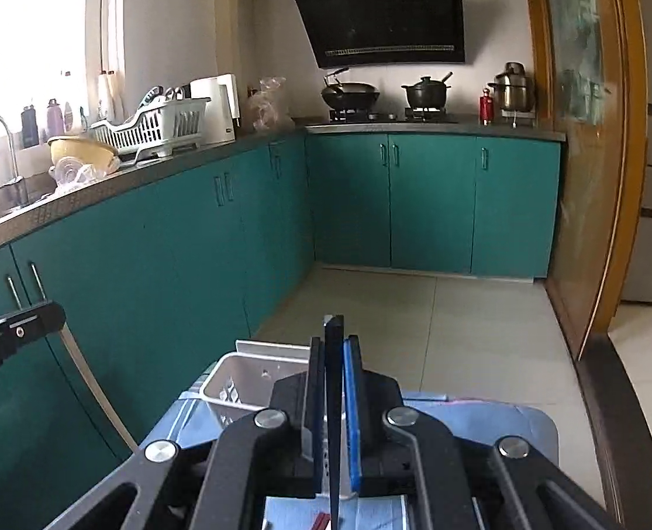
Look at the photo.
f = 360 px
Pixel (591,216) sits 3.6 feet from the camera.
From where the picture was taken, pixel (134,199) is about 2.7 feet away.
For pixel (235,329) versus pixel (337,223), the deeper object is pixel (337,223).
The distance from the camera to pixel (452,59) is 5.8 feet.
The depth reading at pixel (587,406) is 3.0 feet.
